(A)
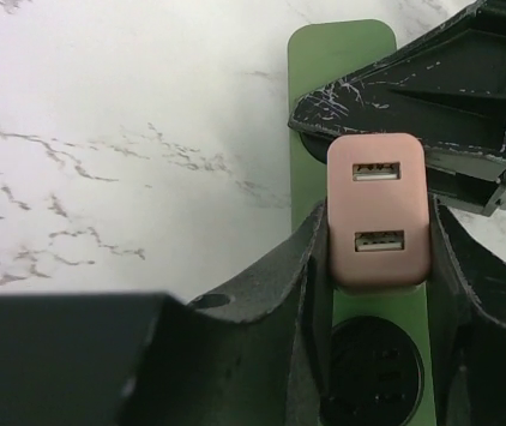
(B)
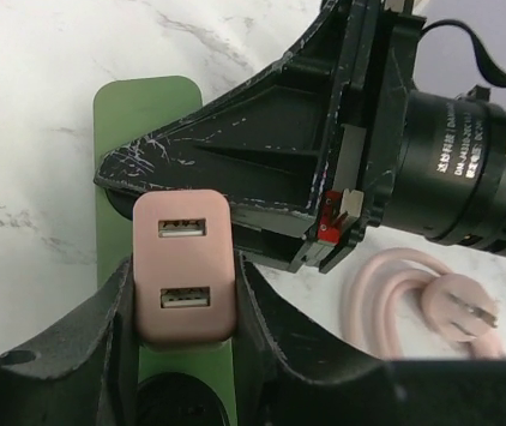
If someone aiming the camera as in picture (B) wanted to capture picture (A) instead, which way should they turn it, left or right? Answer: left
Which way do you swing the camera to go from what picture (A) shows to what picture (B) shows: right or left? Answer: right
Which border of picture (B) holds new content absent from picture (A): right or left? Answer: right
